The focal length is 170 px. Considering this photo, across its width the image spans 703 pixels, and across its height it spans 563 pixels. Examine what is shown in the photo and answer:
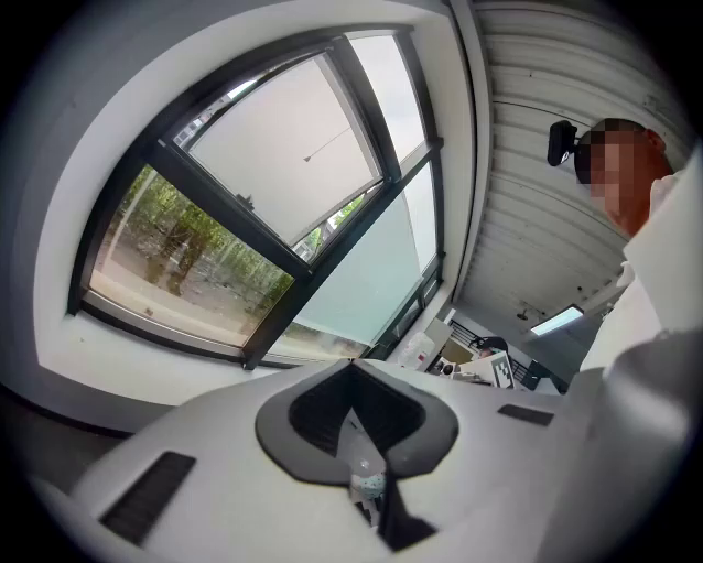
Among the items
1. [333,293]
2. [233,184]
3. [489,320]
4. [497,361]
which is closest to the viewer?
[497,361]

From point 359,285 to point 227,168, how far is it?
122.1cm

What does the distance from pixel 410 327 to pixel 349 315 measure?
1966 millimetres

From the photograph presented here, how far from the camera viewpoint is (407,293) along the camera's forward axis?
2.293 meters

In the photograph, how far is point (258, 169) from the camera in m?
0.682

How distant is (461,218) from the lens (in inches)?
65.38

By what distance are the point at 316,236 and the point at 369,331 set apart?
4.645 feet

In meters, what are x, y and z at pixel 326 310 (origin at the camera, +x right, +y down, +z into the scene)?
(-0.195, 0.227, 1.292)

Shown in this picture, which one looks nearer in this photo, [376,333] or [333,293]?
[333,293]

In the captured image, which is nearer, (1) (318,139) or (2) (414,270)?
(1) (318,139)

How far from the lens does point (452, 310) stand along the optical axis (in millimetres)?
4001

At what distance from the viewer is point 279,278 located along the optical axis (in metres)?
0.962

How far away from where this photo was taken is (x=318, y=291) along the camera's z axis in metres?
1.143

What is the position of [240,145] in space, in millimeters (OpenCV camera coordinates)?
(-522, -643, 566)

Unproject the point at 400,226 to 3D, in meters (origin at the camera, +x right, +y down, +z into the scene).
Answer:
(0.435, -0.489, 1.404)

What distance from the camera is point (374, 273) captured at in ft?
4.878

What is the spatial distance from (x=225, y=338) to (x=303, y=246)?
0.749m

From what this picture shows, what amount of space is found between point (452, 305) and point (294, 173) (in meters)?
4.447

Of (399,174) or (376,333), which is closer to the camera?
(399,174)

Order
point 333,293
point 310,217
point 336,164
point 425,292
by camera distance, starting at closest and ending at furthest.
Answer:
point 336,164 → point 310,217 → point 333,293 → point 425,292

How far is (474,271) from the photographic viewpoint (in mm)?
2593

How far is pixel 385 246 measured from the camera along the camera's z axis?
55.27 inches

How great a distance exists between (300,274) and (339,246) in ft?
0.863
